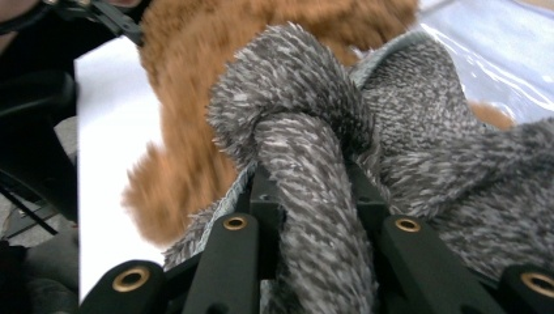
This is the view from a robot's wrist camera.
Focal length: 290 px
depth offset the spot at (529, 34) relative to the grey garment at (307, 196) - 20 centimeters
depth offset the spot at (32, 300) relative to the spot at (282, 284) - 22 centimeters
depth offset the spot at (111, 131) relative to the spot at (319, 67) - 24 centimeters
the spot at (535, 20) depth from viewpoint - 28 centimeters
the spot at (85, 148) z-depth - 32 centimeters
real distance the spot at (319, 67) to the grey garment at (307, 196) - 4 centimeters
